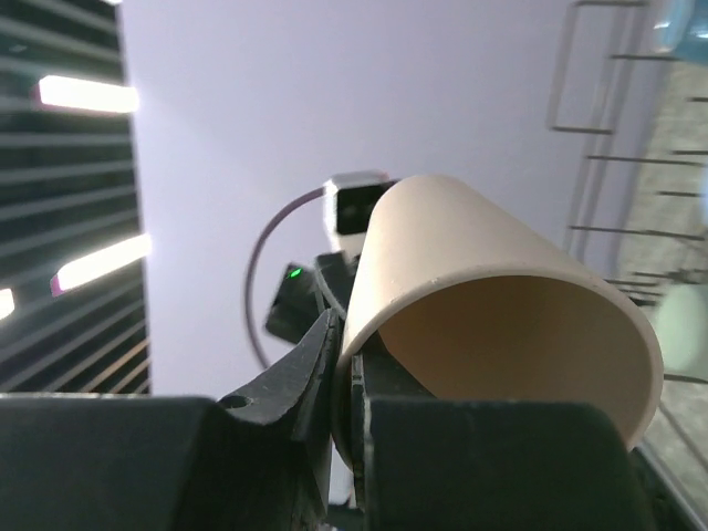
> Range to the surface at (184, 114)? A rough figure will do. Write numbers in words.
seven hundred sixty-five millimetres
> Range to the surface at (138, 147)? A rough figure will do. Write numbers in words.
seven hundred ninety-three millimetres
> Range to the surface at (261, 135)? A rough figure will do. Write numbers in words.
seven hundred fifty-eight millimetres
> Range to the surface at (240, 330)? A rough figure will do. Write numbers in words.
eight hundred fifty-six millimetres
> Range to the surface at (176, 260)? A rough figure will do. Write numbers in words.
eight hundred thirty-nine millimetres
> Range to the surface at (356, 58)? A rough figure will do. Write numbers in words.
seven hundred eight millimetres
